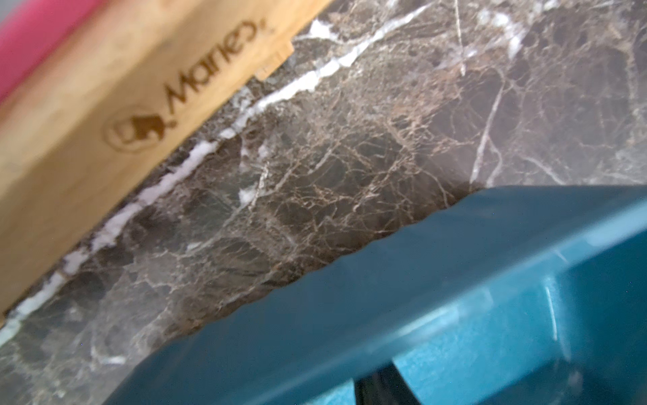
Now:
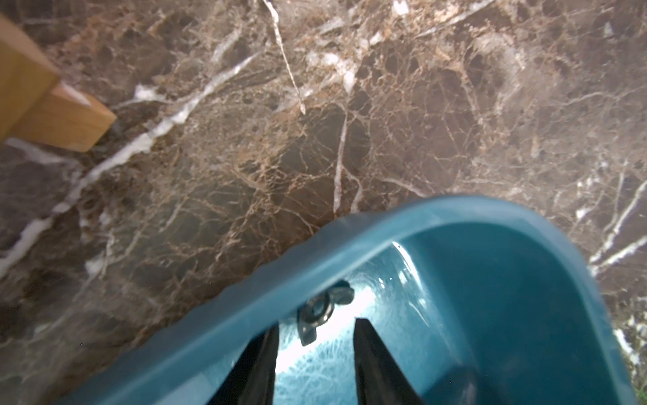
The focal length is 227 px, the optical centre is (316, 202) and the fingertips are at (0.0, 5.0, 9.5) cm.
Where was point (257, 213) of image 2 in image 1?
[399, 170]
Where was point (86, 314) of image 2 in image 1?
[232, 240]
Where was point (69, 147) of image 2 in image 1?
[253, 72]
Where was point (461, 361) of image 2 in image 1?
[570, 355]
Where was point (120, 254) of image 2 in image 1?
[270, 189]
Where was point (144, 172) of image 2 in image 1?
[305, 111]
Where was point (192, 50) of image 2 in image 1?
out of view
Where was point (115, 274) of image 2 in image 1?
[263, 207]
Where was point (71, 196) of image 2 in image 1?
[237, 124]
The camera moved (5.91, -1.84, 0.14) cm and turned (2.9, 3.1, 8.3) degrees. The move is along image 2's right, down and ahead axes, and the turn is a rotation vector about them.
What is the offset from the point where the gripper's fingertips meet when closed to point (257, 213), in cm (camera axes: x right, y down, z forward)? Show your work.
Match in image 1: (399, 170)
Lens distortion: small
With the camera's turn undone = (399, 170) rotated by (-2.9, -3.1, -8.3) degrees = (380, 172)
Disparity in x = 380 - 257 = 123 px
Pixels from centre = 380 - 316 = 64 px
Depth = (focal length * move right - pixels from centre * move ahead) / disparity = (227 * 5.91 - 64 * 0.14) / 123 = (1341.57 - 8.96) / 123 = 1332.61 / 123 = 10.8 cm
Right of the camera = (x - centre x) * depth / focal length = (257 - 316) * 10.8 / 227 = -2.8 cm
Down from the camera = (y - centre y) * depth / focal length = (213 - 202) * 10.8 / 227 = 0.5 cm
From the fingertips = (right, down, depth) - fingertips = (-2.8, 0.5, 10.8) - (0.0, 5.0, 9.5) = (-2.8, -4.5, 1.3) cm
Would closing now pinch that exact spot? no
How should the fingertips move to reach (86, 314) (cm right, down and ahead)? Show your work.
Match in image 1: (232, 240)
Lens distortion: small
With the camera's turn undone = (232, 240) rotated by (-2.9, -3.1, -8.3) degrees = (224, 266)
Disparity in x = 224 - 86 = 138 px
Pixels from centre = 224 - 316 = -92 px
Depth = (focal length * move right - pixels from centre * move ahead) / disparity = (227 * 5.91 - (-92) * 0.14) / 138 = (1341.57 - (-12.88)) / 138 = 1354.45 / 138 = 9.8 cm
Right of the camera ~ -10.0 cm
Down from the camera ~ 4.5 cm
From the fingertips = (right, down, depth) - fingertips = (-10.0, 4.5, 9.8) - (0.0, 5.0, 9.5) = (-10.0, -0.5, 0.3) cm
Would closing now pinch that exact spot? no
